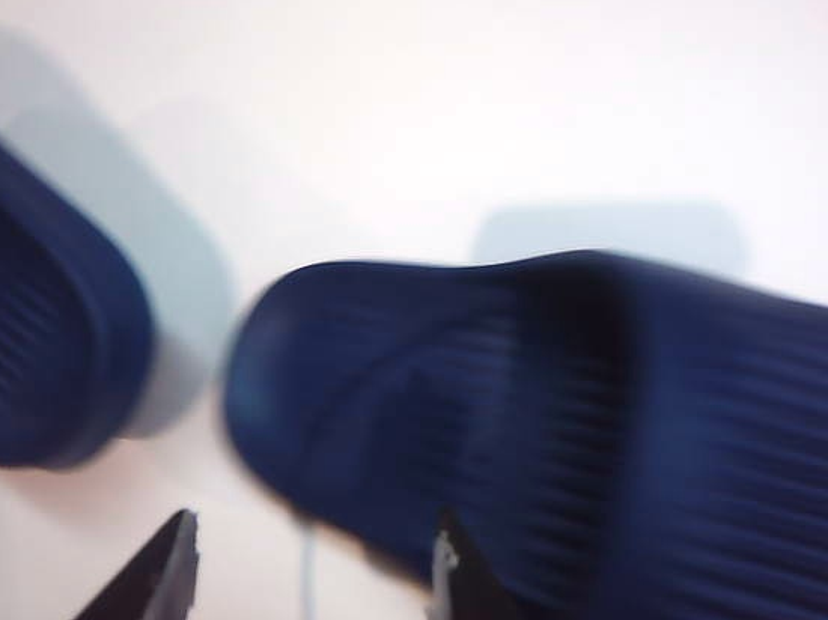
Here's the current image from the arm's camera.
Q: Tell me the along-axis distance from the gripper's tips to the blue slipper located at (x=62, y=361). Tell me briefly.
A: Looks like 14.9 cm.
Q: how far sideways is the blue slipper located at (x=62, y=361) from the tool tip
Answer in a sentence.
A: I'd say 12.2 cm left.
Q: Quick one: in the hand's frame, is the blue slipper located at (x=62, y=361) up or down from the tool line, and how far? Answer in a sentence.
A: Go 9.8 cm down.
